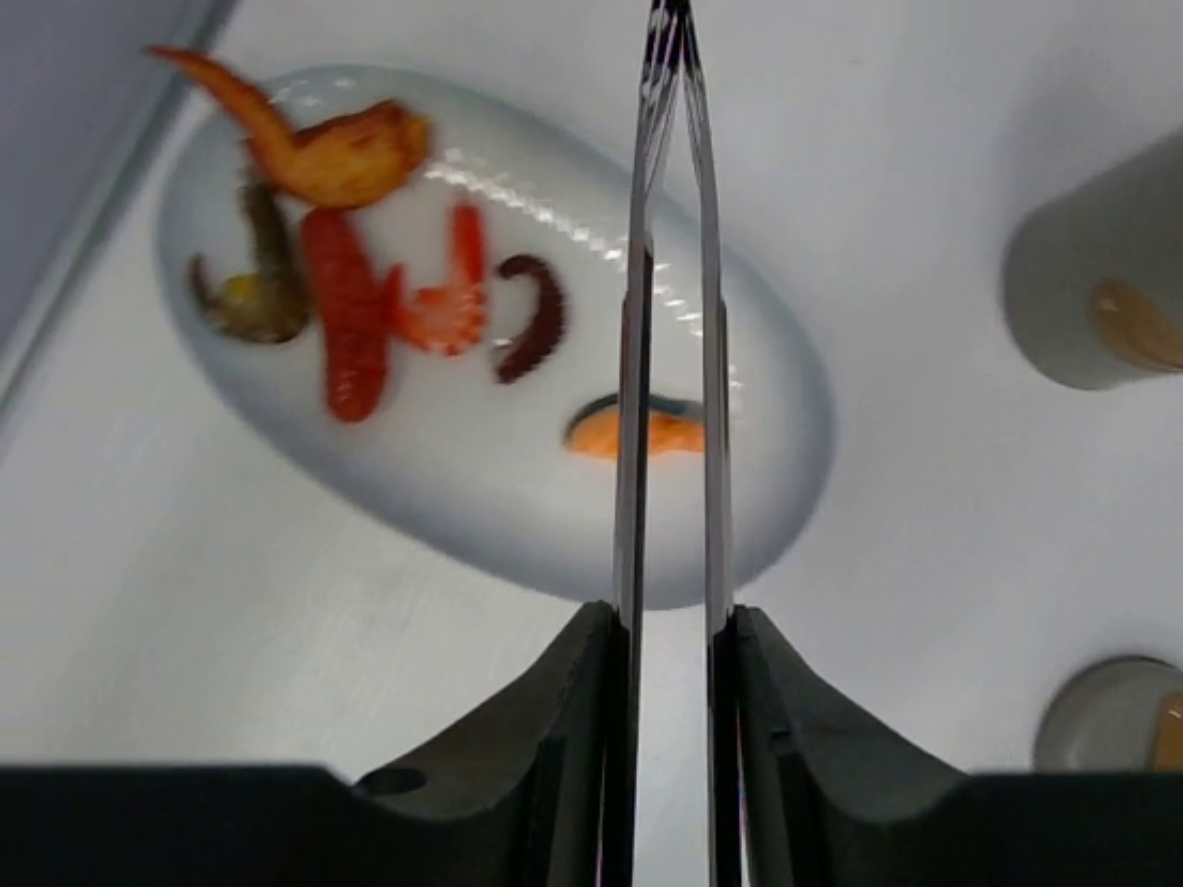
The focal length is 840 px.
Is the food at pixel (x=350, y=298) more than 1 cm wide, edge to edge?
yep
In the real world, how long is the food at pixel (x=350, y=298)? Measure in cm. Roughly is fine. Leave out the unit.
9
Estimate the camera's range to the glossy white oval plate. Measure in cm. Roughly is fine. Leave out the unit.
39
